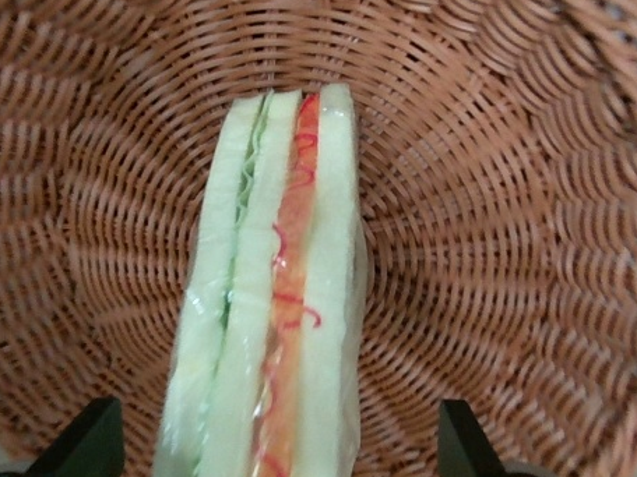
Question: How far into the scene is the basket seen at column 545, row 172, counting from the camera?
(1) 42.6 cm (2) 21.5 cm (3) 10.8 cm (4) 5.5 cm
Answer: 2

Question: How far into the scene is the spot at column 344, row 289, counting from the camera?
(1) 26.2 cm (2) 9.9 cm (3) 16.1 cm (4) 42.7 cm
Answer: 3

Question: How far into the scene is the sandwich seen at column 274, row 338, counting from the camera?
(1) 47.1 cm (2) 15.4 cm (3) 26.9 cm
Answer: 2

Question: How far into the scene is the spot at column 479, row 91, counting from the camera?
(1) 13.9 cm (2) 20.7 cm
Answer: 2

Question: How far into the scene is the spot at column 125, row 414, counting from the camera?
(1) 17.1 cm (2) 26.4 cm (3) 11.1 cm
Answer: 2

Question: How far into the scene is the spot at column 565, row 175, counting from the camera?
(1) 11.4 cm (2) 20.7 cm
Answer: 2

